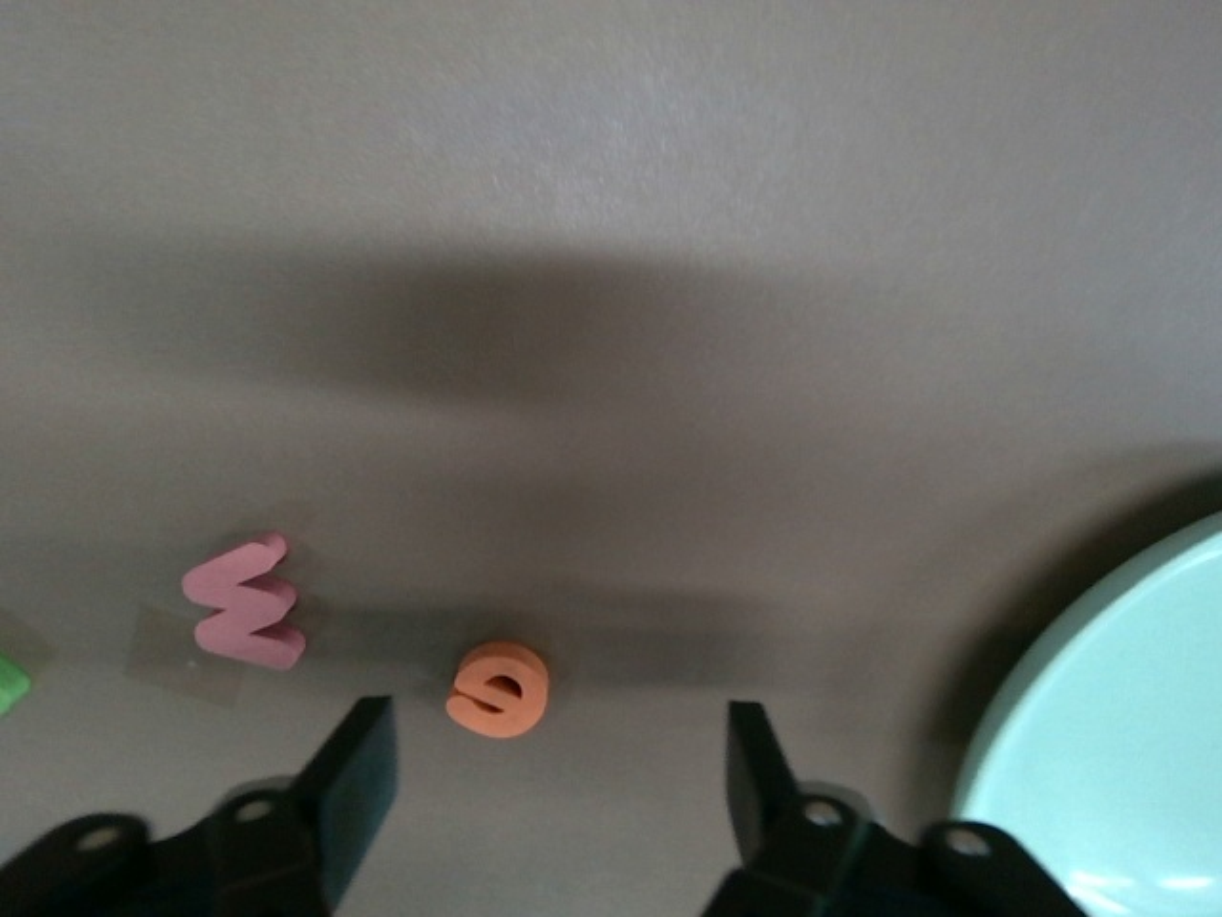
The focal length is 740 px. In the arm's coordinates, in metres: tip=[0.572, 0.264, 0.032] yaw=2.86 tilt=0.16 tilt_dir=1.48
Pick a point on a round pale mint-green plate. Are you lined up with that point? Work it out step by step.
Round pale mint-green plate: pixel (1096, 746)
Where the gripper would land: (570, 644)
Gap right in the picture ≈ 0.150 m
Gap up in the picture ≈ -0.035 m
Picture right, in the arm's axes = (cos(yaw), sin(yaw)) = (cos(2.86), sin(2.86)) = (-0.961, 0.278)
Picture up, in the arm's axes = (-sin(yaw), cos(yaw)) = (-0.278, -0.961)
Move = gap right × picture right + gap up × picture up = 0.150 × (-0.961, 0.278) + (-0.035) × (-0.278, -0.961) = (-0.134, 0.075) m
Goal = tip + move = (0.572, 0.264) + (-0.134, 0.075) = (0.438, 0.339) m
Length of the move = √((-0.134)² + 0.075²) = 0.154 m
Lined up (within 0.02 m)? 0.154 ≥ 0.02, so no
